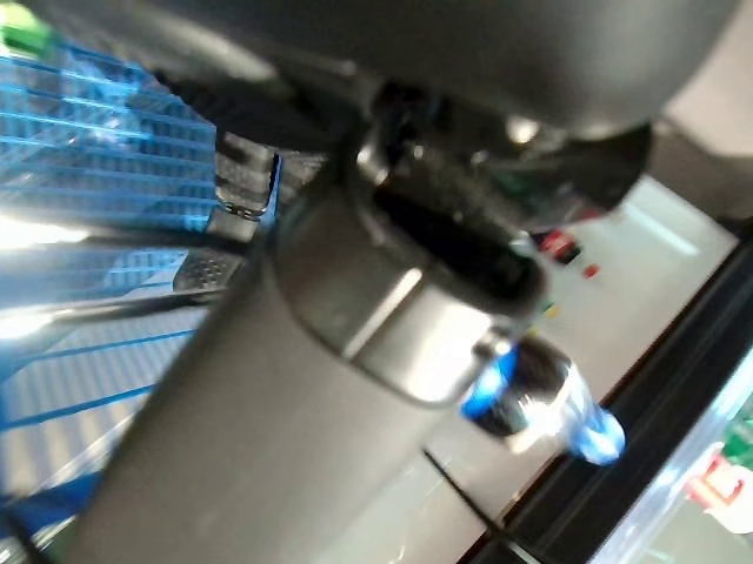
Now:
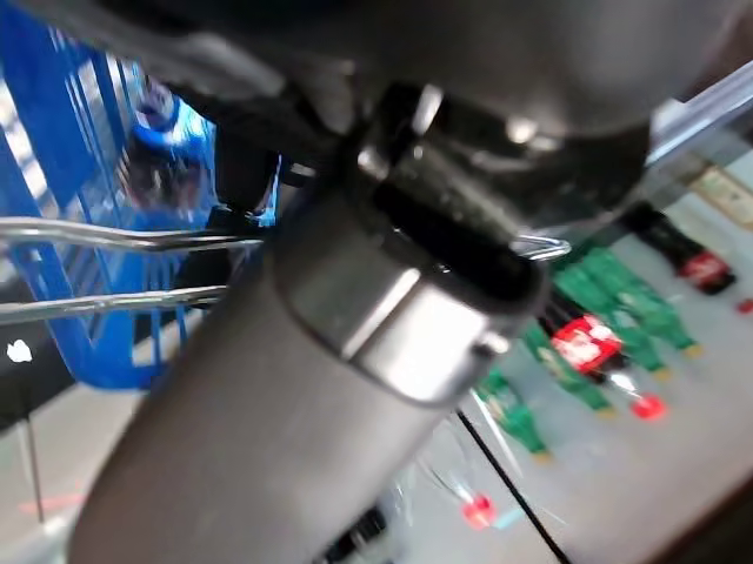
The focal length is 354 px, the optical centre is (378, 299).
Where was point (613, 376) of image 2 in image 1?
hidden
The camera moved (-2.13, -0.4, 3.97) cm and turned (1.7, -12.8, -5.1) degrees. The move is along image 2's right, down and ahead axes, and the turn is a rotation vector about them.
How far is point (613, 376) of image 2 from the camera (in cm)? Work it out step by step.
In image 1: hidden, so can't triangulate
Depth ≈ 40.3 cm
